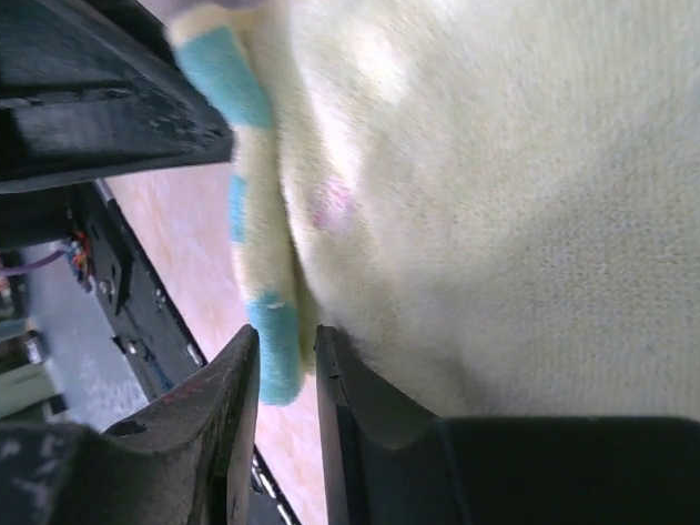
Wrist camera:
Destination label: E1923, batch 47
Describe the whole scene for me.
Soft cream cloth fills most of the right side, with a folded edge that has light blue patches running down beside it. Black gripper fingers come in from the bottom and another dark part reaches in from the upper left. Behind them are a pale pinkish surface and a blurry, cluttered background at the left.
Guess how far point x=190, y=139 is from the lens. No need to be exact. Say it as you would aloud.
One hundred forty-one millimetres
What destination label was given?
The destination label is E1923.
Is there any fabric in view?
Yes, there is.
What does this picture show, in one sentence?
A close-up of cream-coloured fabric with a blue-and-cream edge, with black gripper fingers at the bottom of the frame.
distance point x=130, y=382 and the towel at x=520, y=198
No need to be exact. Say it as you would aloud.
Three hundred seventy-five millimetres
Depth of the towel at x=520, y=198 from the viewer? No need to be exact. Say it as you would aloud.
One hundred nine millimetres
